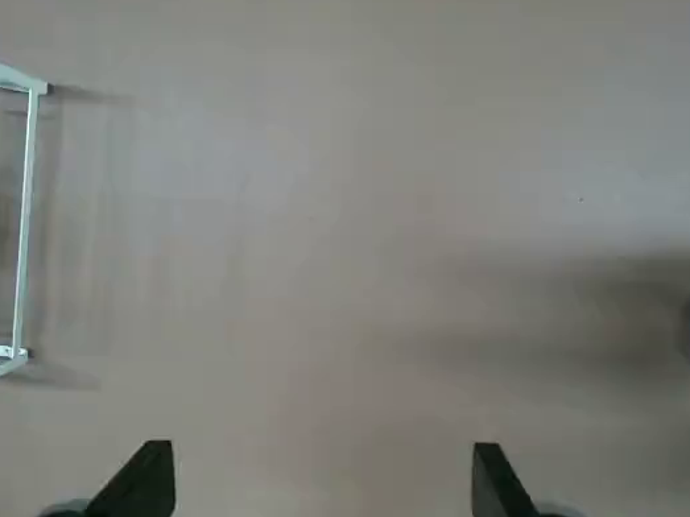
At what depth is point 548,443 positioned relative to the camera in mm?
593

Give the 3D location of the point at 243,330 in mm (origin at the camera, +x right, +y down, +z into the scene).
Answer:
(-116, 83, 585)

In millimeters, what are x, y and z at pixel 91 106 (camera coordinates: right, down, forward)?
(-275, -165, 565)

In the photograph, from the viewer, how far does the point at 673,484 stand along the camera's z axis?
0.595 meters

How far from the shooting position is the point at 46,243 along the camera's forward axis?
1.899 feet

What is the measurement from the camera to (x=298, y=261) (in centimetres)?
57.8

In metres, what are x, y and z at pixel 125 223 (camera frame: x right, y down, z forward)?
(-0.244, -0.039, 0.576)

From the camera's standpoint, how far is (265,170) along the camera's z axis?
0.569 metres

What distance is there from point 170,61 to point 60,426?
43.9 cm

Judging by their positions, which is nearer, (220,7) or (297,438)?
(220,7)

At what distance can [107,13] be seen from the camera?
1.826 ft

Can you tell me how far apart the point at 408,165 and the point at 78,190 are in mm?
366

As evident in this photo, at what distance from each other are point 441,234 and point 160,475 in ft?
1.561

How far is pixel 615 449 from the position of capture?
1.942ft

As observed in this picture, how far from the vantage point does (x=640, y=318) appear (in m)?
0.578

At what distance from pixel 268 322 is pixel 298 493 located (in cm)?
21.3

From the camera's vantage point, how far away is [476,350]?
23.00 inches

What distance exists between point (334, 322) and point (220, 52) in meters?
0.319

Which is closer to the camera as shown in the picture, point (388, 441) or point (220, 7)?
point (220, 7)

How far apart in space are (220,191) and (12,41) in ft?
0.885

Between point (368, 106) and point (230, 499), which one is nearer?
point (368, 106)
